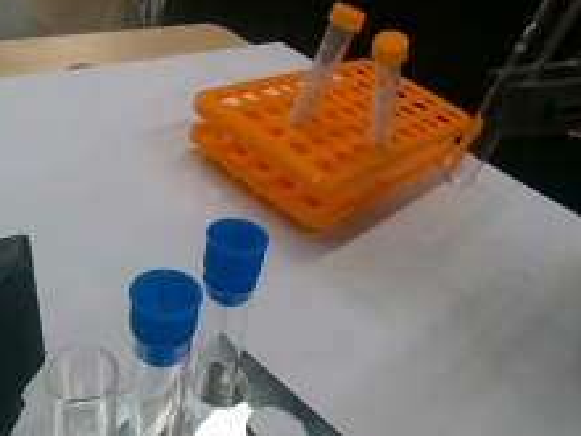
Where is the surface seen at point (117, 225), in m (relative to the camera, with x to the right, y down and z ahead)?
(-0.102, 0.005, 0.334)

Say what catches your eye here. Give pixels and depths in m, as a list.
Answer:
- held tube [542, 30]: 0.256 m

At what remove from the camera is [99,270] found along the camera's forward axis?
299 millimetres

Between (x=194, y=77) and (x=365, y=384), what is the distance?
34.6 cm

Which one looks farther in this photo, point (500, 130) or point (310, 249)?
point (310, 249)

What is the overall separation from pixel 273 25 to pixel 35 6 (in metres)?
1.137

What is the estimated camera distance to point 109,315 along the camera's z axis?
277 millimetres

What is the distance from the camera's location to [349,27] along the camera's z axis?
14.27 inches

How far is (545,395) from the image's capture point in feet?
1.079

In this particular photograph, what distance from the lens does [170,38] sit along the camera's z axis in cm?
64.6

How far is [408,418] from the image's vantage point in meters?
0.284

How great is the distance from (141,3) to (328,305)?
5.641 ft

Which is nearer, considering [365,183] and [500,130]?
[500,130]

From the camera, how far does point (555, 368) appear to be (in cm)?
35.1

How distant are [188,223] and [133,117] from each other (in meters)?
0.129

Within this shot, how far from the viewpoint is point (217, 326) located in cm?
15.8

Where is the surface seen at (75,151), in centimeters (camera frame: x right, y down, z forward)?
(-14.5, -4.4, 37.9)

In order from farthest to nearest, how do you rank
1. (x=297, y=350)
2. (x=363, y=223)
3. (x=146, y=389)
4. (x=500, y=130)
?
(x=363, y=223) → (x=297, y=350) → (x=500, y=130) → (x=146, y=389)
